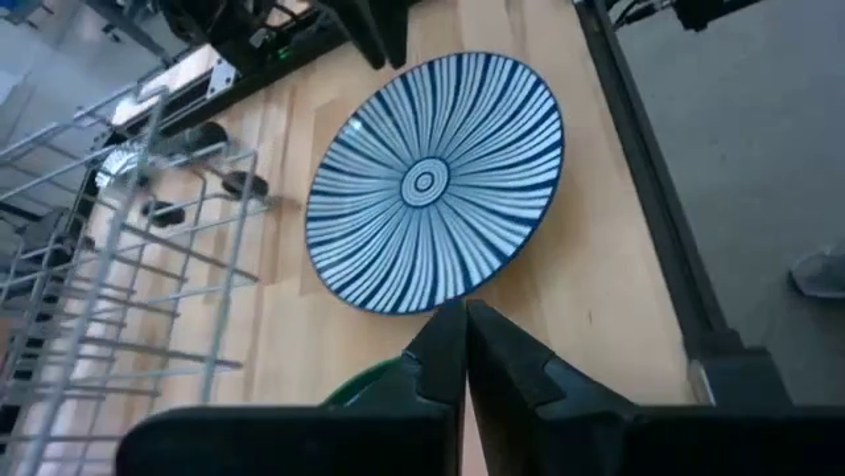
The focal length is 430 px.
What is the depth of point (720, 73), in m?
1.116
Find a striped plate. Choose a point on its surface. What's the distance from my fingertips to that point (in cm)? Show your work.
Where the fingertips would meet: pixel (466, 316), depth ≈ 11.0 cm
Striped plate: pixel (436, 181), depth ≈ 32.1 cm
Ahead = object depth - fingertip depth = 32.1 - 11.0 = 21.1 cm
Right of the fingertips ≈ -0.3 cm
Down from the fingertips ≈ -6.4 cm
Distance = √(ahead² + right² + down²) = √(21.1² + (-0.3)² + (-6.4)²) = 22.1 cm
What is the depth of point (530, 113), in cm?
28.5
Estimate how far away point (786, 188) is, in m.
0.952
